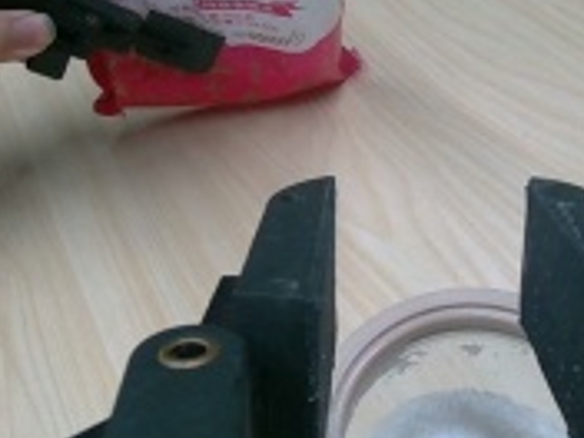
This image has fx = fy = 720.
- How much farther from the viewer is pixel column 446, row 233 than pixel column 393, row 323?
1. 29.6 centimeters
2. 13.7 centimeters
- 2.
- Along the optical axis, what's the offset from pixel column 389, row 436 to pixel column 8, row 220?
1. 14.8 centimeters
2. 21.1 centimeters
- 2.
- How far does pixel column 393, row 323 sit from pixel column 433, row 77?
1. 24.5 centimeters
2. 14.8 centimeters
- 1.
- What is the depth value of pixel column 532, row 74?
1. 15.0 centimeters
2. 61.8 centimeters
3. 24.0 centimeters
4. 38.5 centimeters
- 4.
